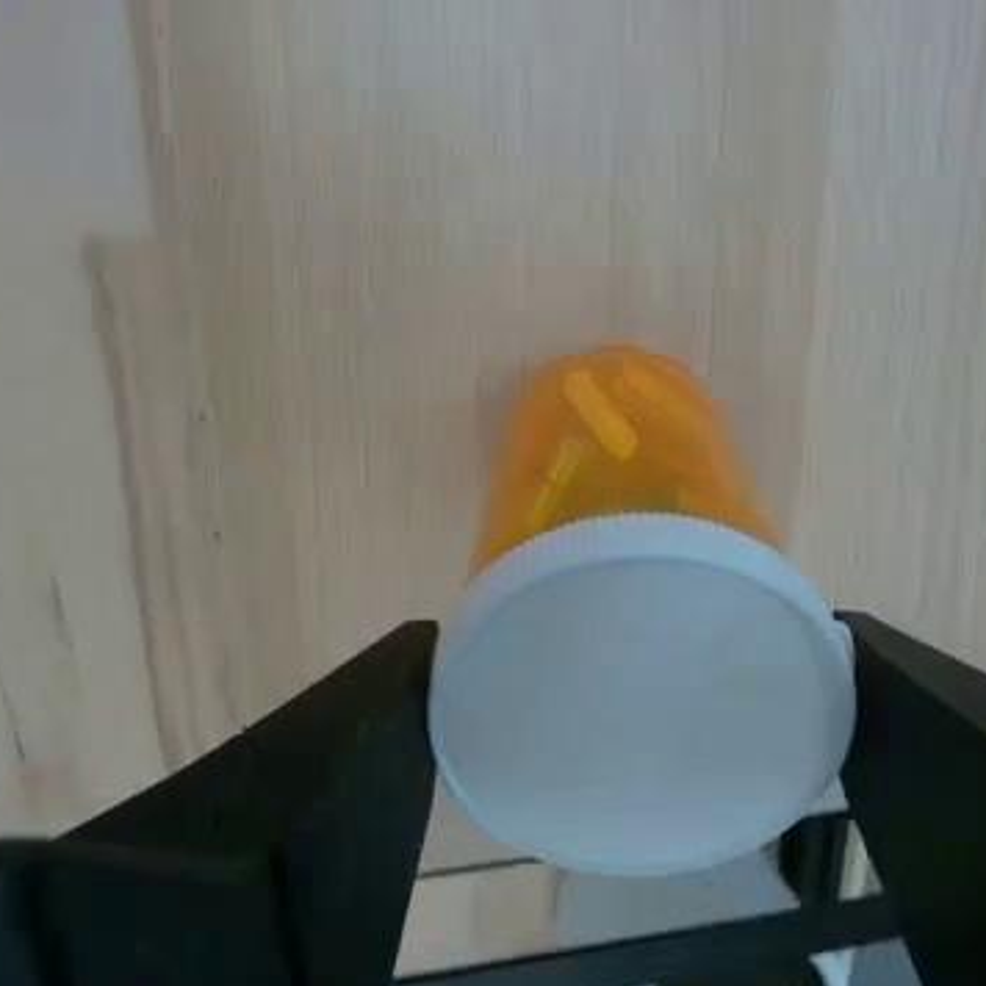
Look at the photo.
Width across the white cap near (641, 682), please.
4.3 cm

